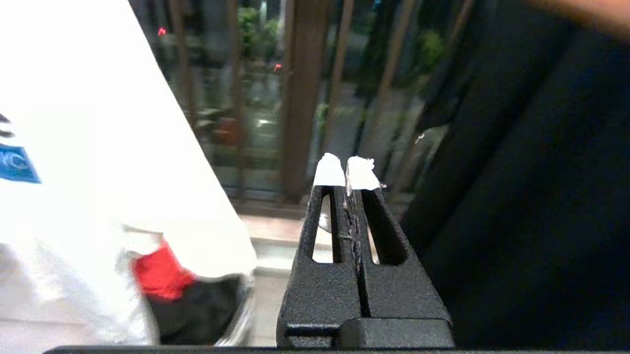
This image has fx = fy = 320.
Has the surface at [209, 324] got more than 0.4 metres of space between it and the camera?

Yes.

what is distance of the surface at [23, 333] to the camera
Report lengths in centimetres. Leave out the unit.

103

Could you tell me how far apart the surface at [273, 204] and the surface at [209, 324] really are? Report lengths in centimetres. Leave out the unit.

53

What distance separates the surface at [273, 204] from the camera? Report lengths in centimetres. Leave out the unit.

123

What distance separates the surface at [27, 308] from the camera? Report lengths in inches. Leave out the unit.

42

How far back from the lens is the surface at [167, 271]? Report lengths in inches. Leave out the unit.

32

